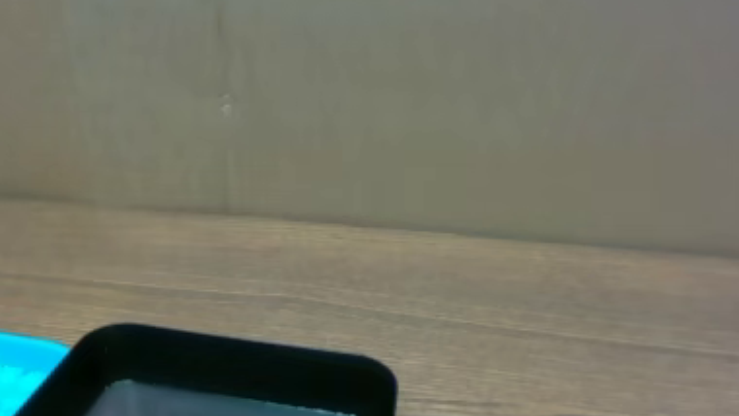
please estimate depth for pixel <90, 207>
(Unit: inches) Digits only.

25.1

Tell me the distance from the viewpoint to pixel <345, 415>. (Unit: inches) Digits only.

14.3

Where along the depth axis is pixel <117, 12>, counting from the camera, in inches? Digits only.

22.2

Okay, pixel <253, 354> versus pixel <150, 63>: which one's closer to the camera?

pixel <253, 354>

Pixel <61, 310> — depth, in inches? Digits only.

17.7

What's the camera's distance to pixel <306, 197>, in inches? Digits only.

24.8

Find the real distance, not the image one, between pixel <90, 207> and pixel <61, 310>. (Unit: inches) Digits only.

8.4

